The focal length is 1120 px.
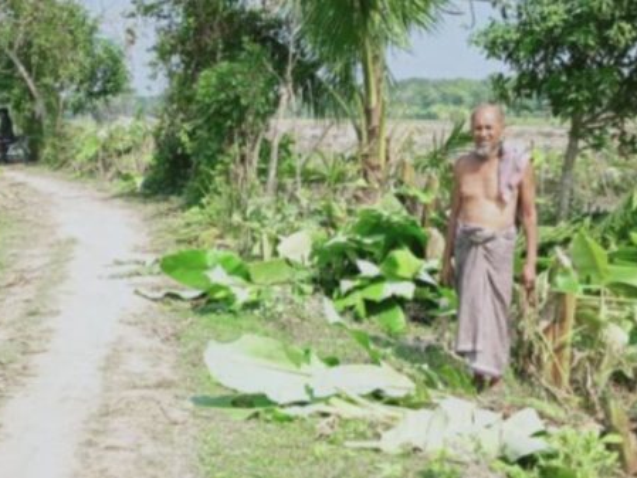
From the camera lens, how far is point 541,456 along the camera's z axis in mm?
4241

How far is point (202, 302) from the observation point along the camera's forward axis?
726 cm

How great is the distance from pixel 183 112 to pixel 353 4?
571cm

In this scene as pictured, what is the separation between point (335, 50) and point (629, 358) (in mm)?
5140

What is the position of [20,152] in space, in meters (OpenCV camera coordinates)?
(-6.69, -1.94, 24.96)

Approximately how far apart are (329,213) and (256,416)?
13.0 ft

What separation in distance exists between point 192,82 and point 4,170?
784cm

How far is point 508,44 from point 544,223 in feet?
5.56

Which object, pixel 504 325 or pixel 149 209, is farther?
pixel 149 209

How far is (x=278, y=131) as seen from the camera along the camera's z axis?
10.9 metres

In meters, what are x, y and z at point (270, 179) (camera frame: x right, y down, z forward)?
(-0.44, -0.54, 10.08)

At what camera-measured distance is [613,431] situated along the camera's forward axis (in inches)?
169

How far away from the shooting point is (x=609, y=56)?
9.96 meters

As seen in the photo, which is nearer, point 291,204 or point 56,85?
point 291,204

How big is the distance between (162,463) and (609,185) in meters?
10.0

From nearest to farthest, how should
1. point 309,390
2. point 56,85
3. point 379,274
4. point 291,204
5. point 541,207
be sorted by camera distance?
point 309,390, point 379,274, point 291,204, point 541,207, point 56,85

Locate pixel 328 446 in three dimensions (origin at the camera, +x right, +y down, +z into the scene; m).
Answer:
(0.04, 0.82, 4.43)

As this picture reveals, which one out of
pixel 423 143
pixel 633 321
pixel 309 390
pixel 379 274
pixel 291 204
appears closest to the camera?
pixel 309 390

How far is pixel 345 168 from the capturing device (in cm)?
1004

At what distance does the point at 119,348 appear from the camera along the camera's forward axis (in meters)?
6.18

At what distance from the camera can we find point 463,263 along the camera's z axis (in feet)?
17.6

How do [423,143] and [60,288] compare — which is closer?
[60,288]

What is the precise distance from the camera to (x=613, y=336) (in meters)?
5.43
